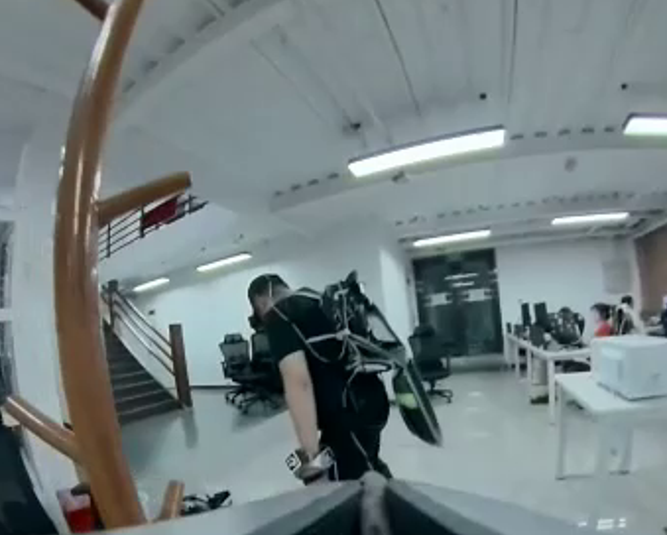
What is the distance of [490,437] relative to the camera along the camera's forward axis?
223.8 centimetres

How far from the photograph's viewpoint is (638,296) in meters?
3.38

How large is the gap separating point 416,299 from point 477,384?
5.836ft

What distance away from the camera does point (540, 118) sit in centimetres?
217.4

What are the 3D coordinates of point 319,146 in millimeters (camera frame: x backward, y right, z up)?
(-2715, -138, 1101)

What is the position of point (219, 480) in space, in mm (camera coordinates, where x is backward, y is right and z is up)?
(-1964, -990, -1661)

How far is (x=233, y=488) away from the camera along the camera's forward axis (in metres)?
1.86

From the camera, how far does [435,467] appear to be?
192.1cm

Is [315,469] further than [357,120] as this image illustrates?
No

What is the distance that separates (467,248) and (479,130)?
10.593ft

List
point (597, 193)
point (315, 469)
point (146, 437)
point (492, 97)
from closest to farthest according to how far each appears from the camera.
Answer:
point (315, 469)
point (492, 97)
point (146, 437)
point (597, 193)

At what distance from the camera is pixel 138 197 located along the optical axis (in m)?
0.22

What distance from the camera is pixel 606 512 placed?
860 millimetres

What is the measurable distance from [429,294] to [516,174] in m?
2.47

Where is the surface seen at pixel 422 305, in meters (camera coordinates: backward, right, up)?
(-4.964, 1.532, -0.641)

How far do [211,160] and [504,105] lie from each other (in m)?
2.54

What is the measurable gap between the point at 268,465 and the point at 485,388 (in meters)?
3.31

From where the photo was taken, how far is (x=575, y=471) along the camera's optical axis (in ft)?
4.44

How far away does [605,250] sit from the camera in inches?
146.16

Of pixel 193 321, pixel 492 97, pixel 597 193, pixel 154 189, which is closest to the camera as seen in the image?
pixel 154 189

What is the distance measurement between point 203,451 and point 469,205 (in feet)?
14.99

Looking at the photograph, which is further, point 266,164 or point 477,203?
point 477,203

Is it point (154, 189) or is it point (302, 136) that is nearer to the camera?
point (154, 189)
